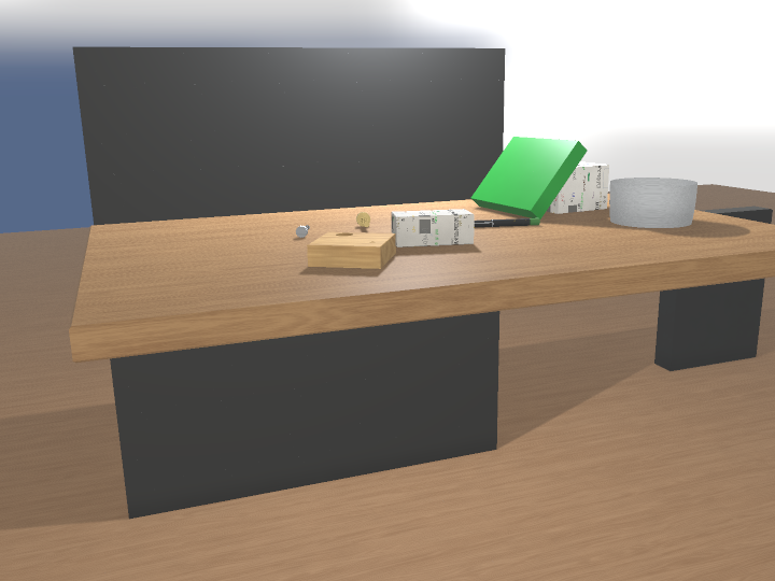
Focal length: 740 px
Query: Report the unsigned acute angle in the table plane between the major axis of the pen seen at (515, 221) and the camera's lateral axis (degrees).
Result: 6°
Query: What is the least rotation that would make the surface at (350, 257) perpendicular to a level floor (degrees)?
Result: 0°
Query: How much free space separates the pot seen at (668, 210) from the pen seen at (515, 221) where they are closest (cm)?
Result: 9.8 cm
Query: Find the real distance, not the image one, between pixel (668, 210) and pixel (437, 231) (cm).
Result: 30.6 cm
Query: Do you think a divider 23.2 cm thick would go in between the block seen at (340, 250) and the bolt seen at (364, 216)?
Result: No
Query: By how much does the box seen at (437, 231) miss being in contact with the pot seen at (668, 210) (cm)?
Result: 21.6 cm
